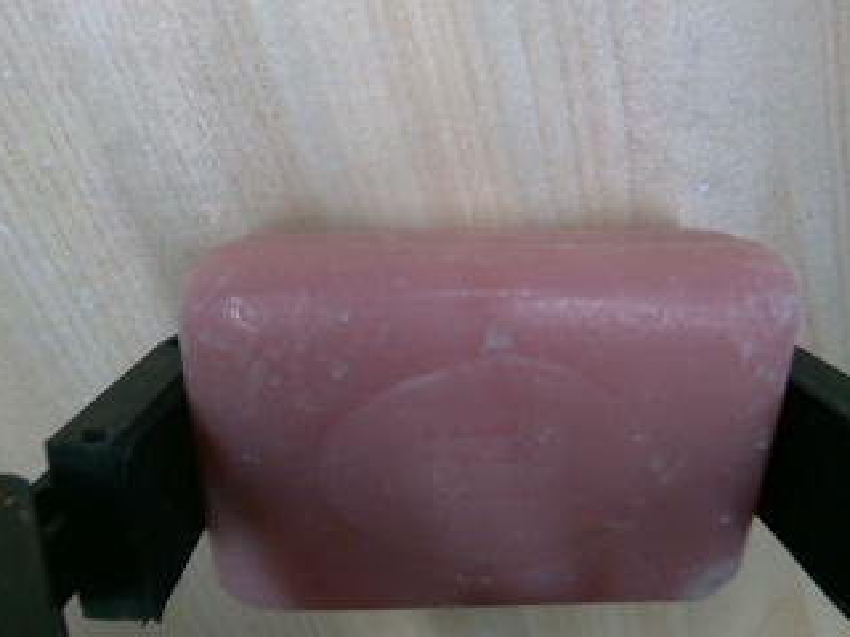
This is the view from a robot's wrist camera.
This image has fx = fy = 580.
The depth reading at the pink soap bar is 6.8 cm.
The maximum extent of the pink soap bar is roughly 7.1 cm.
